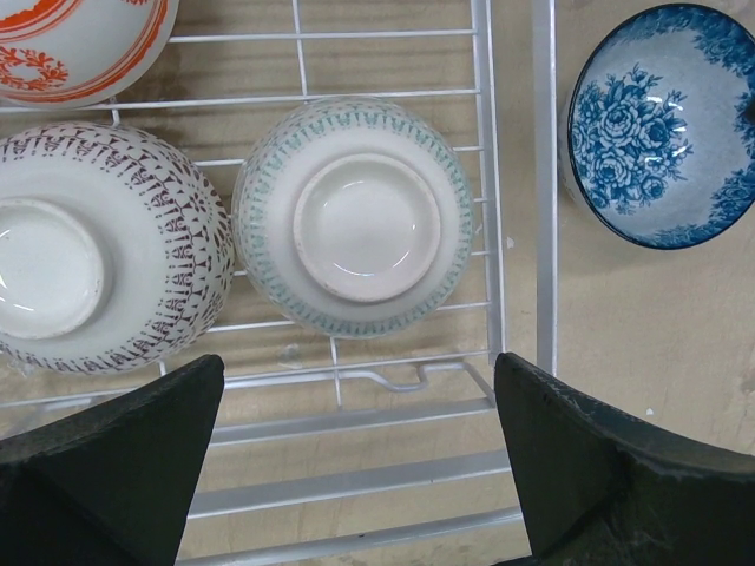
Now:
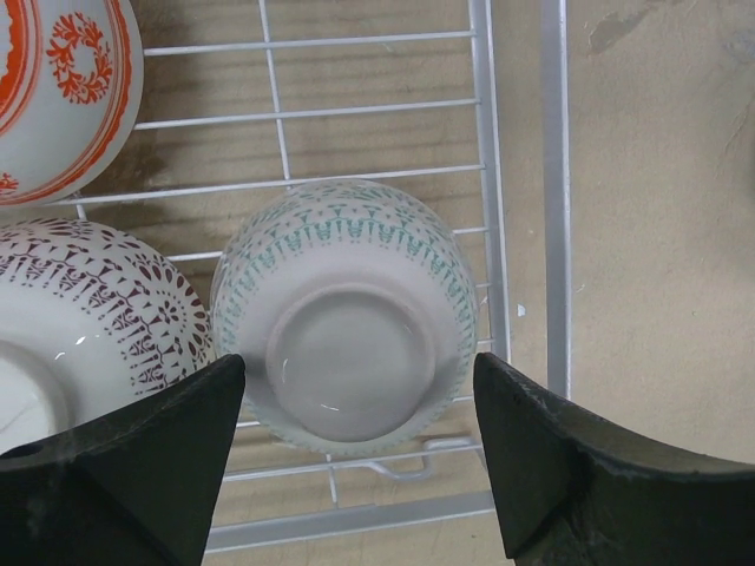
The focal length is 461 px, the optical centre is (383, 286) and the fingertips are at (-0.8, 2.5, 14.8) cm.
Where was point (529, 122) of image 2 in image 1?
[518, 67]
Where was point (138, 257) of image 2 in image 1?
[170, 155]
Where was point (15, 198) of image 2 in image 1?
[62, 93]
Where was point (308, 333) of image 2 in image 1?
[329, 202]
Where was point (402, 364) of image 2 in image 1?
[412, 232]
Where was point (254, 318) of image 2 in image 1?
[282, 190]
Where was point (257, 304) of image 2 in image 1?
[285, 178]
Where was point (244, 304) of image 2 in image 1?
[272, 181]
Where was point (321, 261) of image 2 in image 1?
[342, 140]
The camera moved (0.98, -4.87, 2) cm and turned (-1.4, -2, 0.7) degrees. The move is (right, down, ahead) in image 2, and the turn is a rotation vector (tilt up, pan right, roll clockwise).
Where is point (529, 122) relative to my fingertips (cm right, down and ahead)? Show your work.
Same point in image 1: (518, 67)
Lens distortion: small
Without the rotation = (518, 67) rotated by (1.4, 2, -0.7) degrees = (535, 49)
Disparity in y = 49 − 122 = -73 px
Pixels from centre = 49 − 286 = -237 px
Depth = (focal length × move down − pixels from centre × move ahead) / disparity = (461 × (-4.87) − (-237) × 2) / (-73) = (-2245.07 − (-474)) / (-73) = -1771.07 / (-73) = 24.3 cm
Right of the camera = (x − centre x) × depth / focal length = (529 − 383) × 24.3 / 461 = 7.7 cm
Down from the camera = (y − centre y) × depth / focal length = (122 − 286) × 24.3 / 461 = -8.6 cm
From the fingertips = (right, down, depth) − fingertips = (7.7, -8.6, 24.3) − (-0.8, 2.5, 14.8) = (8.5, -11.1, 9.5) cm
Is that point where the fingertips would close? no
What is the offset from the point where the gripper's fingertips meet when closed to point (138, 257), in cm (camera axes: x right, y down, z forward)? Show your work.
Same point in image 1: (170, 155)
Lens distortion: small
Without the rotation = (170, 155) rotated by (1.4, 2, -0.7) degrees = (186, 147)
Disparity in y = 147 − 257 = -110 px
Pixels from centre = 147 − 286 = -139 px
Depth = (focal length × move down − pixels from centre × move ahead) / disparity = (461 × (-4.87) − (-139) × 2) / (-110) = (-2245.07 − (-278)) / (-110) = -1967.07 / (-110) = 17.9 cm
Right of the camera = (x − centre x) × depth / focal length = (138 − 383) × 17.9 / 461 = -9.5 cm
Down from the camera = (y − centre y) × depth / focal length = (257 − 286) × 17.9 / 461 = -1.1 cm
From the fingertips = (right, down, depth) − fingertips = (-9.5, -1.1, 17.9) − (-0.8, 2.5, 14.8) = (-8.7, -3.6, 3.1) cm
Is that point where the fingertips would close? no
